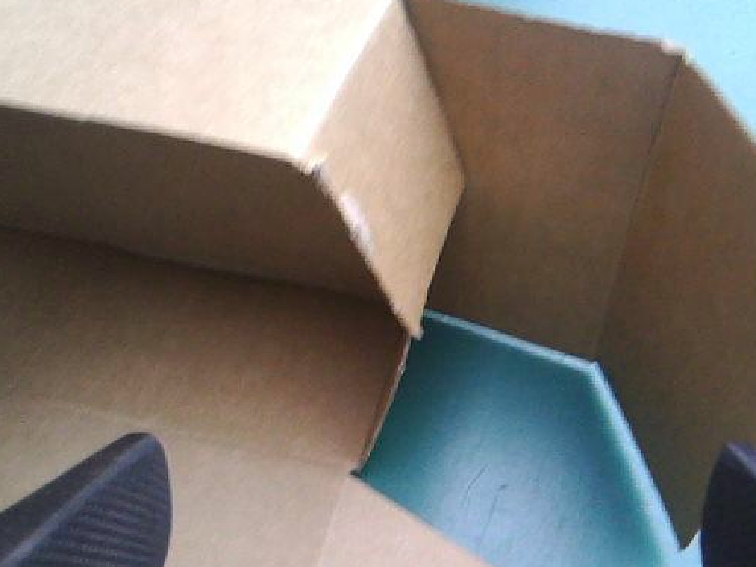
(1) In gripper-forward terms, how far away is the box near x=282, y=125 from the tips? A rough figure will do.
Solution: 13 cm
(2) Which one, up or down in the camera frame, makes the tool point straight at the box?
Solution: up
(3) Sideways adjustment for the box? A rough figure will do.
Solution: 5 cm to the left
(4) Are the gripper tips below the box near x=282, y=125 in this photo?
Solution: yes
